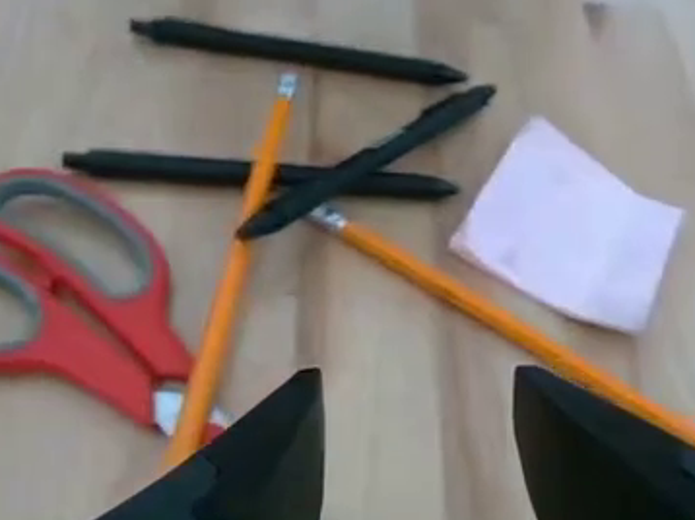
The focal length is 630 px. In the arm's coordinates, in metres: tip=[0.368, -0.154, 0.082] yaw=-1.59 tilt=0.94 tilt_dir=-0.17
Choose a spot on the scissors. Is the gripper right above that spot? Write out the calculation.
Scissors: at (65, 350)
Where the gripper would land: (336, 504)
Gap right in the image: about -0.081 m
Gap up in the image: about 0.037 m
Image right, in the arm's axes = (cos(yaw), sin(yaw)) = (cos(-1.59), sin(-1.59)) = (-0.019, -1.000)
Image up, in the arm's axes = (-sin(yaw), cos(yaw)) = (1.000, -0.019)
Move = gap right * image right + gap up * image up = -0.081 * (-0.019, -1.000) + 0.037 * (1.000, -0.019) = (0.039, 0.080) m
Target = tip + move = (0.368, -0.154) + (0.039, 0.080) = (0.407, -0.074) m
Length of the move = sqrt(0.039^2 + 0.080^2) = 0.089 m
Lined up (within 0.02 m)? 0.089 >= 0.02, so no
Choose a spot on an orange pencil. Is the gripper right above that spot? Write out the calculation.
Orange pencil: at (354, 233)
Where the gripper would land: (336, 504)
Gap right in the image: about 0.004 m
Gap up in the image: about 0.091 m
Image right, in the arm's axes = (cos(yaw), sin(yaw)) = (cos(-1.59), sin(-1.59)) = (-0.019, -1.000)
Image up, in the arm's axes = (-sin(yaw), cos(yaw)) = (1.000, -0.019)
Move = gap right * image right + gap up * image up = 0.004 * (-0.019, -1.000) + 0.091 * (1.000, -0.019) = (0.091, -0.006) m
Target = tip + move = (0.368, -0.154) + (0.091, -0.006) = (0.459, -0.160) m
Length of the move = sqrt(0.091^2 + (-0.006)^2) = 0.091 m
Lined up (within 0.02 m)? 0.091 >= 0.02, so no
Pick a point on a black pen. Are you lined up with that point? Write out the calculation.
Black pen: at (288, 206)
Where the gripper would land: (336, 504)
Gap right in the image: about -0.021 m
Gap up in the image: about 0.089 m
Image right, in the arm's axes = (cos(yaw), sin(yaw)) = (cos(-1.59), sin(-1.59)) = (-0.019, -1.000)
Image up, in the arm's axes = (-sin(yaw), cos(yaw)) = (1.000, -0.019)
Move = gap right * image right + gap up * image up = -0.021 * (-0.019, -1.000) + 0.089 * (1.000, -0.019) = (0.089, 0.019) m
Target = tip + move = (0.368, -0.154) + (0.089, 0.019) = (0.457, -0.135) m
Length of the move = sqrt(0.089^2 + 0.019^2) = 0.091 m
Lined up (within 0.02 m)? 0.091 >= 0.02, so no
